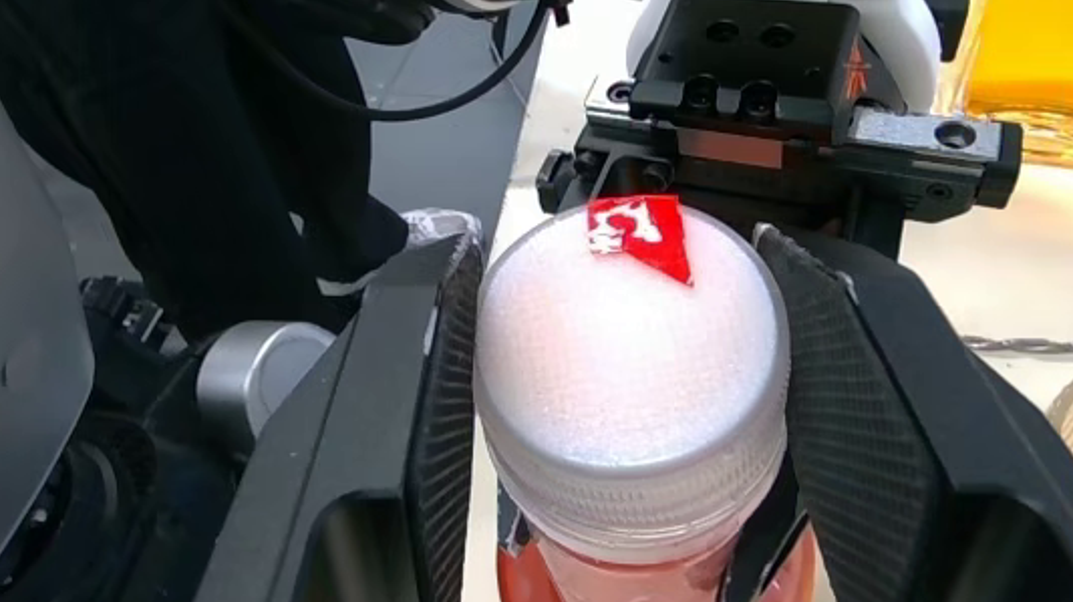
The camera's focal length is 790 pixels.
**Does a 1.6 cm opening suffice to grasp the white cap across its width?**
no

